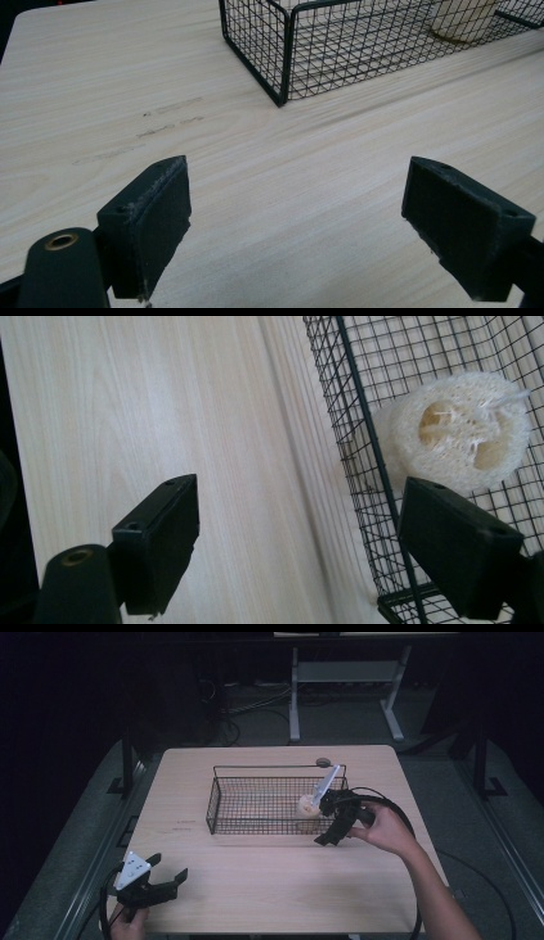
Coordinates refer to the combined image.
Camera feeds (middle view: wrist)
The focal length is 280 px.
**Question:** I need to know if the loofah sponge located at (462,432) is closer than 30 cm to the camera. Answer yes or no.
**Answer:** Yes.

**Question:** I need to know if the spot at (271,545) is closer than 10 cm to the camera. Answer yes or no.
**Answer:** No.

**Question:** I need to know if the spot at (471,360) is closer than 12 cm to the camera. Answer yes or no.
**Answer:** No.

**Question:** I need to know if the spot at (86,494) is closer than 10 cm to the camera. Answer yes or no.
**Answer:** No.

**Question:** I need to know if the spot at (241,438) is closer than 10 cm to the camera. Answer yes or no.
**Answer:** No.

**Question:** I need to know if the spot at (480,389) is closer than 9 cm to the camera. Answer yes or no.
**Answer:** No.

